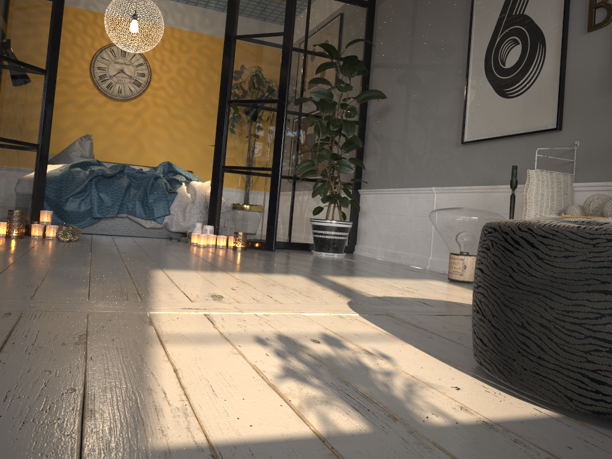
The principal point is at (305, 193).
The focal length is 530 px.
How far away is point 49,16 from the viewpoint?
393 cm

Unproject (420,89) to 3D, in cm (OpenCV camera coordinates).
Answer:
(90, -82, 418)

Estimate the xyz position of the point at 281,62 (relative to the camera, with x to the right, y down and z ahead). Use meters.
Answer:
(-0.20, -1.06, 4.26)

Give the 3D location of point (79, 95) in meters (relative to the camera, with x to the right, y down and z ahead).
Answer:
(-2.79, -1.20, 6.51)

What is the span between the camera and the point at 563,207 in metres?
2.69

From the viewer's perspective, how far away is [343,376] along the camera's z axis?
1.05m

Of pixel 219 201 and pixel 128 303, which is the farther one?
pixel 219 201

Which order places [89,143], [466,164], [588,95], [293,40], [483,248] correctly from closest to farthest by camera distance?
[483,248]
[588,95]
[466,164]
[293,40]
[89,143]

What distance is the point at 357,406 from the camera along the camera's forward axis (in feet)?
2.93

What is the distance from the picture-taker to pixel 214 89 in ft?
23.4

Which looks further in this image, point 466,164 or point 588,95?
point 466,164

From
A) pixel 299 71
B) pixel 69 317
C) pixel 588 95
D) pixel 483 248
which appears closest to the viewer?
pixel 483 248

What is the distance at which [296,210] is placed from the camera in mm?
4724

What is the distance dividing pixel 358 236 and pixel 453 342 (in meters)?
3.45

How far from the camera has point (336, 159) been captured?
438cm

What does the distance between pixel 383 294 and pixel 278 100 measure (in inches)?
93.2

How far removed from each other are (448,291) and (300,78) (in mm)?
2734

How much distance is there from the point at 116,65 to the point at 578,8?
544 cm

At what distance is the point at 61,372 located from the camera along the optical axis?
94 cm

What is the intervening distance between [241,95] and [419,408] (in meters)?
3.77

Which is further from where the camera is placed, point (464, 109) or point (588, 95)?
point (464, 109)

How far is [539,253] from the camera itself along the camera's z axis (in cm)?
97

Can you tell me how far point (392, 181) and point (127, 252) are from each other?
2237mm
